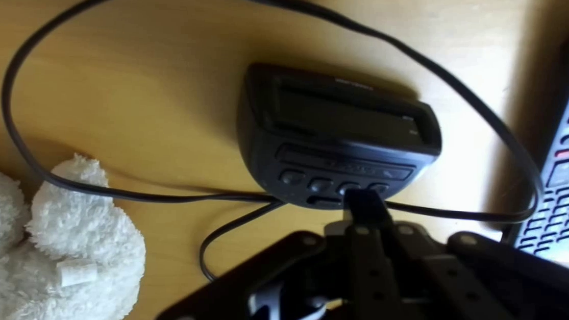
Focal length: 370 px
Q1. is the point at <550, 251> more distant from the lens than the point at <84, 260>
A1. yes

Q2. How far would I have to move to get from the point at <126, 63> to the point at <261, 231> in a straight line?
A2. 14.3cm

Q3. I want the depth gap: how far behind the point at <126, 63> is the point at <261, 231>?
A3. 9.7cm

